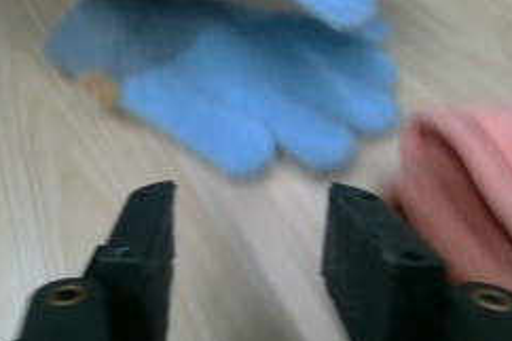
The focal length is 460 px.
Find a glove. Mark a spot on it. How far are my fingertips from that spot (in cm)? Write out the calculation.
Where the fingertips would meet: pixel (240, 210), depth ≈ 11.2 cm
Glove: pixel (246, 81), depth ≈ 17.6 cm
Ahead = object depth - fingertip depth = 17.6 - 11.2 = 6.4 cm
Right of the fingertips ≈ 0.7 cm
Down from the fingertips ≈ -4.5 cm
Straight-line distance = √(ahead² + right² + down²) = √(6.4² + 0.7² + (-4.5)²) = 7.9 cm
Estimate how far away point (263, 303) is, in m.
0.13
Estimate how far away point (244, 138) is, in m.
0.16
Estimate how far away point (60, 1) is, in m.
0.22
